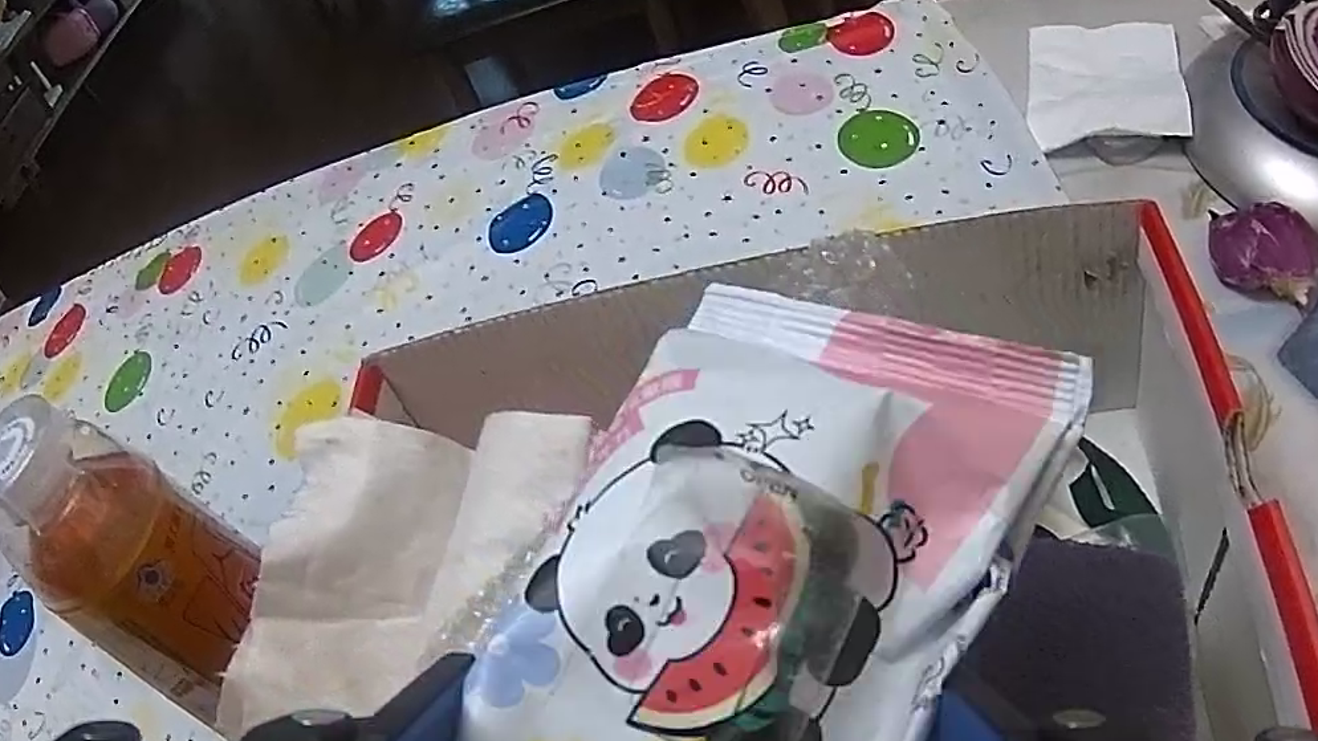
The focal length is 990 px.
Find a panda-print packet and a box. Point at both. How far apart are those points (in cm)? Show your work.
Panda-print packet: at (801, 517), depth ≈ 13.1 cm
Box: at (1081, 277), depth ≈ 30.0 cm
Offset across the image ≈ 12.5 cm
Depth offset = 30.0 - 13.1 = 16.9 cm
Straight-line distance = √(offset across the image² + depth offset²) = √(12.5² + 16.9²) = 21.0 cm
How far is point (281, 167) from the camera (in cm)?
221.4
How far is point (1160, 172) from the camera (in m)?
0.419
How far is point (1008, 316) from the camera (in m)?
0.315
